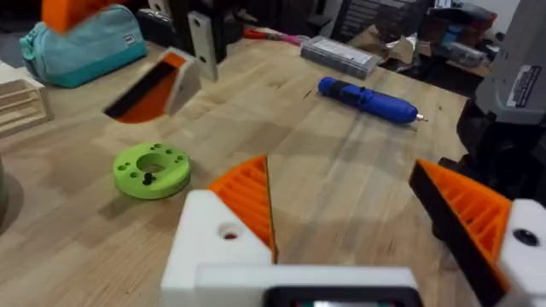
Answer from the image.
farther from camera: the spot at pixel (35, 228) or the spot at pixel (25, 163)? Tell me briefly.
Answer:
It's the spot at pixel (25, 163).
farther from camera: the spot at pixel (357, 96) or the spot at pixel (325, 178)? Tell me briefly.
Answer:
It's the spot at pixel (357, 96).
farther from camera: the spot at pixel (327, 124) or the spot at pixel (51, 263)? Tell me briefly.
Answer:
It's the spot at pixel (327, 124).
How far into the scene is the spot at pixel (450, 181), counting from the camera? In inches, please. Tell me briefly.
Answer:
About 5.9 inches.
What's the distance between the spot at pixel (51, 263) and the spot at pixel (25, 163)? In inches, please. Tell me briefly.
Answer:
I'd say 6.1 inches.
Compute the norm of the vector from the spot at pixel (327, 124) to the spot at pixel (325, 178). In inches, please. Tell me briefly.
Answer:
It comes to 6.2 inches.
